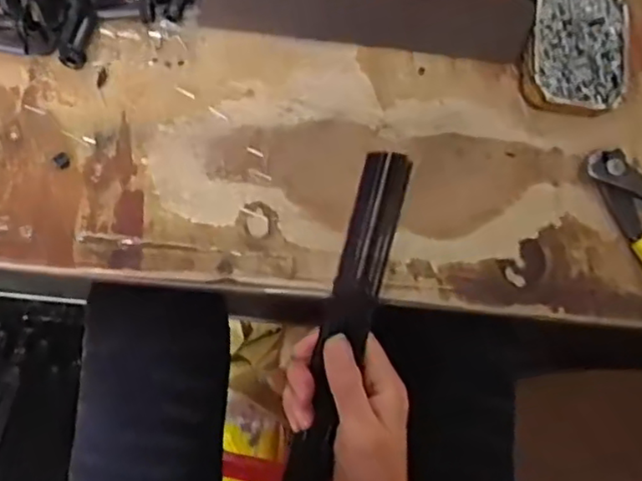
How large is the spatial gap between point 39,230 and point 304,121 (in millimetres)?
185

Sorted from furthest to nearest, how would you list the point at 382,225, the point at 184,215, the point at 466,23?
1. the point at 466,23
2. the point at 184,215
3. the point at 382,225

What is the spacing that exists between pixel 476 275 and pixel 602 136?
0.422ft

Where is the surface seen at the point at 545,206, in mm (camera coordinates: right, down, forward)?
(141, -23, 439)

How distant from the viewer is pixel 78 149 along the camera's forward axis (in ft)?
1.278

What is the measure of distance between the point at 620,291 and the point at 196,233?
10.62 inches

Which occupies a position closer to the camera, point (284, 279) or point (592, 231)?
point (284, 279)

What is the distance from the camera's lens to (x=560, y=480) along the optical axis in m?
0.722

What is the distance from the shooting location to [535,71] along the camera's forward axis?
43.2 centimetres

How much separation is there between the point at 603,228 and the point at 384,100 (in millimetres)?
161

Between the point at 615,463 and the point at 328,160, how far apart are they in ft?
1.484

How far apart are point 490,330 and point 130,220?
0.260 metres

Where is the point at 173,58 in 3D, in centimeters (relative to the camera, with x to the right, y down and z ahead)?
(-10.0, -12.4, 41.1)

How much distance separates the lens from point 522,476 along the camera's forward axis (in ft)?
2.478

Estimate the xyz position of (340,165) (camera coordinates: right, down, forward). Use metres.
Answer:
(0.011, -0.050, 0.420)

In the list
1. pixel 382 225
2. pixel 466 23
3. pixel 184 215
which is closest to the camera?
pixel 382 225

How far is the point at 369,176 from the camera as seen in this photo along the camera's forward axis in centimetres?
34.9

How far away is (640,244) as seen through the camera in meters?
0.439

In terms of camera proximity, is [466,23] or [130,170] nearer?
[130,170]

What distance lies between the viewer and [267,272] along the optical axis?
1.314 feet

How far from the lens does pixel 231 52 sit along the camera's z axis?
0.419 metres

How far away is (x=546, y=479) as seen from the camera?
28.97 inches

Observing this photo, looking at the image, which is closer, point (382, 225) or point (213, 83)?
point (382, 225)
